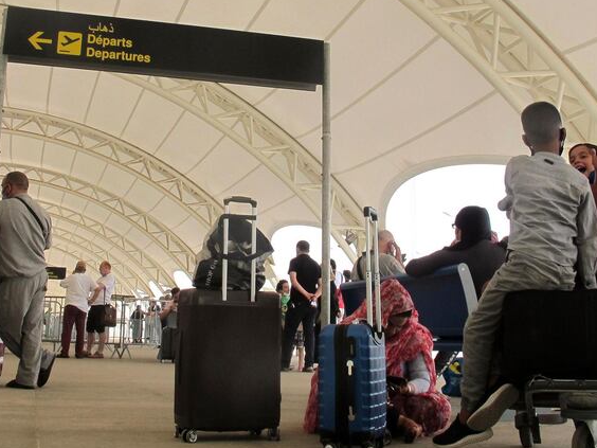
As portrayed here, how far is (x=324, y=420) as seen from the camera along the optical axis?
3.25 m

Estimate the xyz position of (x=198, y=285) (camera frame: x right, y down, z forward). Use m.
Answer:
(-0.52, 0.32, 3.71)

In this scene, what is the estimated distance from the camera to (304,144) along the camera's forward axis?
65.2 feet

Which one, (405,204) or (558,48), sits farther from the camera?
(405,204)

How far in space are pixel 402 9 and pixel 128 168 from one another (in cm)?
1530

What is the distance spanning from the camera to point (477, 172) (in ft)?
67.2

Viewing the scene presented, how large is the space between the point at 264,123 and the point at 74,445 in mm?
16948

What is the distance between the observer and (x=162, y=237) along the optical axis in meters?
38.2

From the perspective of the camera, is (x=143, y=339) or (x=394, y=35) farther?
(x=143, y=339)

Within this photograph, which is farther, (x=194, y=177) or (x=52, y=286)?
(x=52, y=286)

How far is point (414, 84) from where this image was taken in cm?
1445

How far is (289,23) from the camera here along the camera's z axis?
14.4m

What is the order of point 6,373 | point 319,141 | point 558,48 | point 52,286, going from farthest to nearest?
point 52,286, point 319,141, point 558,48, point 6,373

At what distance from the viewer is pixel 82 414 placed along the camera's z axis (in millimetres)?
4459

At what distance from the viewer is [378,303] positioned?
11.0 ft

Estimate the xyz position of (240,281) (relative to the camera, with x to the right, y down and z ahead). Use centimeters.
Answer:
(-30, 30, 380)

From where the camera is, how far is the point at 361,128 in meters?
16.9

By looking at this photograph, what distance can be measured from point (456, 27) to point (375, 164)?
229 inches

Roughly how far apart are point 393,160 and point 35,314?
12318 millimetres

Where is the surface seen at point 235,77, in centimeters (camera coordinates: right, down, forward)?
(-53, -123, 604)

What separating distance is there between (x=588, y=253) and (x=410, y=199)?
17.5m

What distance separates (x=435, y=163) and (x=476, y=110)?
94.3 inches

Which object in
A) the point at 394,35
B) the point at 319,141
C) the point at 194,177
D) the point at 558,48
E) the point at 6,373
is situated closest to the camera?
the point at 6,373
